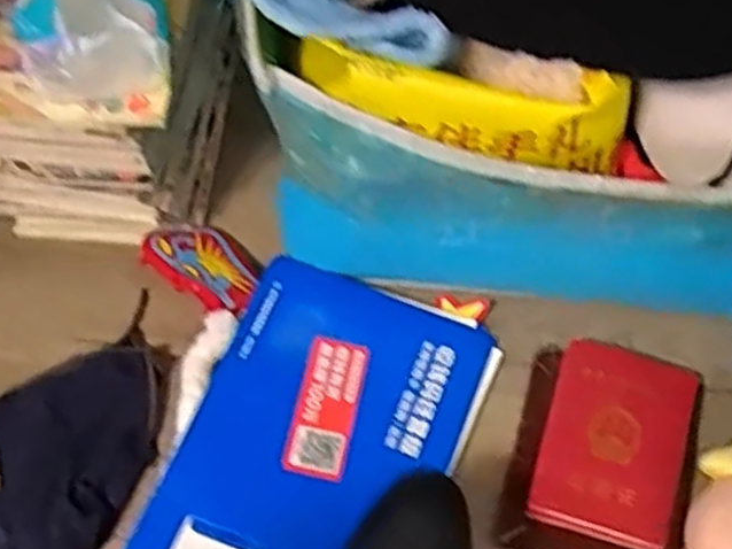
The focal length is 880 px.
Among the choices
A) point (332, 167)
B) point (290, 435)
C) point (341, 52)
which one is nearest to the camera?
point (341, 52)

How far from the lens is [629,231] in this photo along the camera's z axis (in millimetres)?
564

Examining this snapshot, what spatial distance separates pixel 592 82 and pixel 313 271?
277 mm

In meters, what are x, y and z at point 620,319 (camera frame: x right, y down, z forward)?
(0.190, 0.034, 0.646)

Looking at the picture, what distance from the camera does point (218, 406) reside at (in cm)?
60.4

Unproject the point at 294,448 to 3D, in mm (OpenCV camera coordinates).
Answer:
(-49, 118, 592)

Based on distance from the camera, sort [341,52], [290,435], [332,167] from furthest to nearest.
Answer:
[290,435] > [332,167] > [341,52]

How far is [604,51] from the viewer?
1.595ft

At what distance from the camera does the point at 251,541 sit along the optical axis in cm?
56.4

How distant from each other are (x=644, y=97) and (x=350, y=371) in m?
0.270

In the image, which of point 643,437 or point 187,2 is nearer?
point 643,437

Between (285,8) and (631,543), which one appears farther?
(631,543)

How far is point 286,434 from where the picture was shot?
599 mm

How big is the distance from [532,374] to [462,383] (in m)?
0.052

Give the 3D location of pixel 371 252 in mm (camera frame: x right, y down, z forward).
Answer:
(4, -16, 627)

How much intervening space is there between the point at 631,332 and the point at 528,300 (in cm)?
7.9

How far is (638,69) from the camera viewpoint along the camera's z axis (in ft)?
1.581

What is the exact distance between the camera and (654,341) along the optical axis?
25.00 inches

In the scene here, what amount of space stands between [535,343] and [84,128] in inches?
13.61

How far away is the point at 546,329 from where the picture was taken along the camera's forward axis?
644mm

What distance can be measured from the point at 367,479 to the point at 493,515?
8.9 cm

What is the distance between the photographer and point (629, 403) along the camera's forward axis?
59.4cm

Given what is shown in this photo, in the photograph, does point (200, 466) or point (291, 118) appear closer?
point (291, 118)
